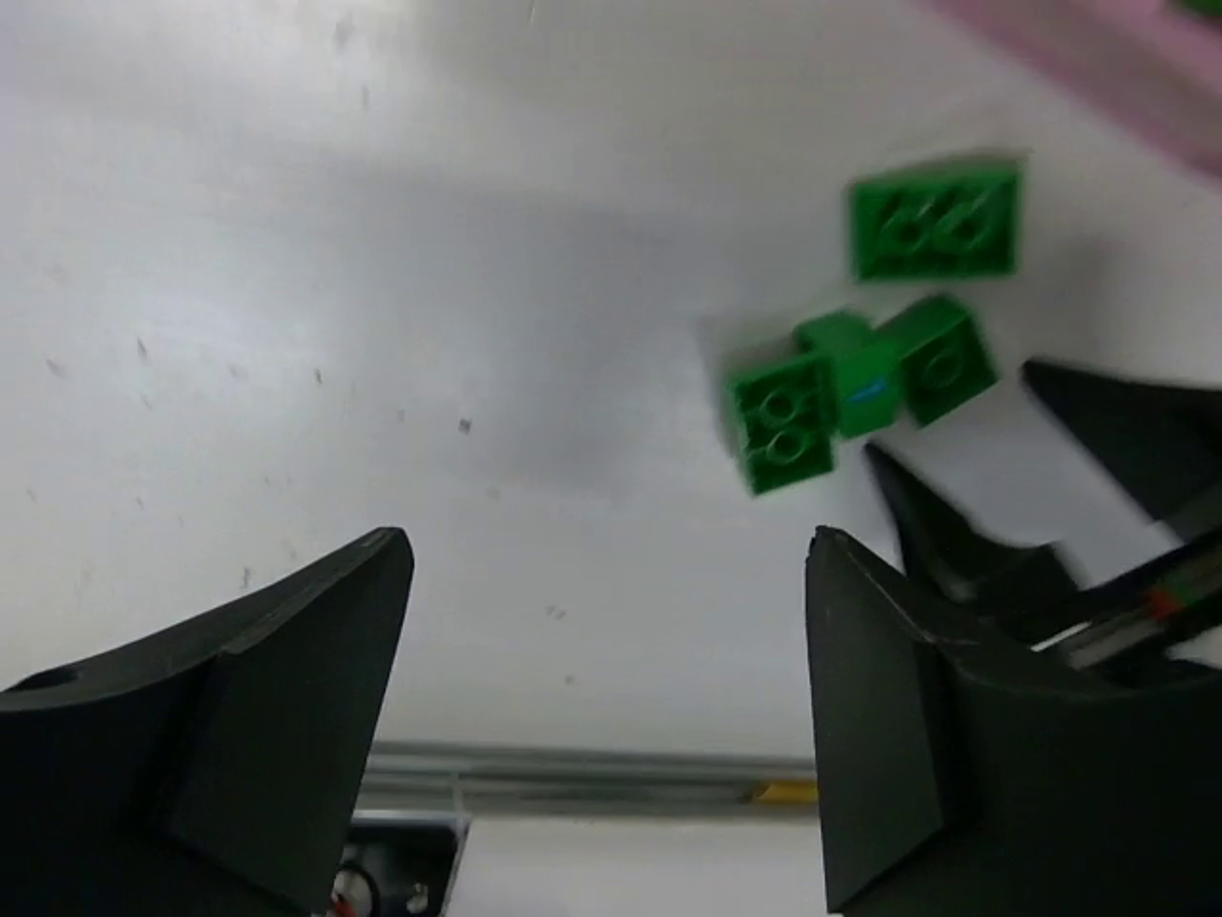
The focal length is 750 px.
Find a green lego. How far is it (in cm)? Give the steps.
Position in the image: (936, 220)
Edge pixels: (934, 168), (937, 278)
Size in the image = √((937 − 934)² + (278 − 168)²) = 110 px
True size ≈ 3.3 cm
Depth = focal length × true size ÷ size in the image = 750 × 3.3 ÷ 110 = 22.5 cm
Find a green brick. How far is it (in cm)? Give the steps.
Position in the image: (948, 371)
Edge pixels: (915, 305), (960, 404)
Size in the image = √((960 − 915)² + (404 − 305)²) = 109 px
True size ≈ 3.8 cm
Depth = focal length × true size ÷ size in the image = 750 × 3.8 ÷ 109 = 26.1 cm
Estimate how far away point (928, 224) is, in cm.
22.8
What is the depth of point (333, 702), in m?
0.114
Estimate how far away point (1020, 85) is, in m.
0.226
